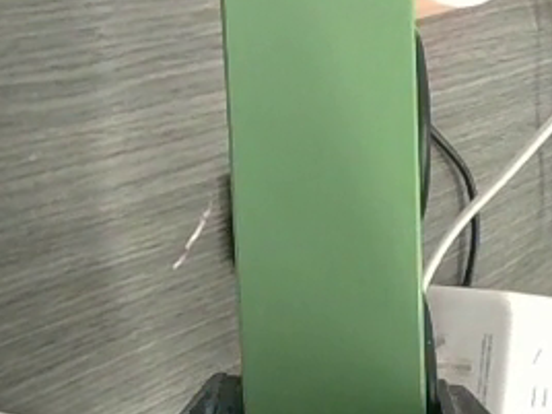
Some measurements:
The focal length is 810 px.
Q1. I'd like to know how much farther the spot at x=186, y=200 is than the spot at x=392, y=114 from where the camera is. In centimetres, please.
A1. 13.1 centimeters

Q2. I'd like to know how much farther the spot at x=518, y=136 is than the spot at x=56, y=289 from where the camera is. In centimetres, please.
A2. 13.8 centimeters

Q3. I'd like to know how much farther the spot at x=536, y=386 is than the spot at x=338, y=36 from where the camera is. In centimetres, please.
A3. 15.6 centimeters

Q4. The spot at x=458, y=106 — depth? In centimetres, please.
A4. 33.0 centimeters

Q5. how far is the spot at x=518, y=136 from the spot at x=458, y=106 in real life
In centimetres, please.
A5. 4.7 centimeters

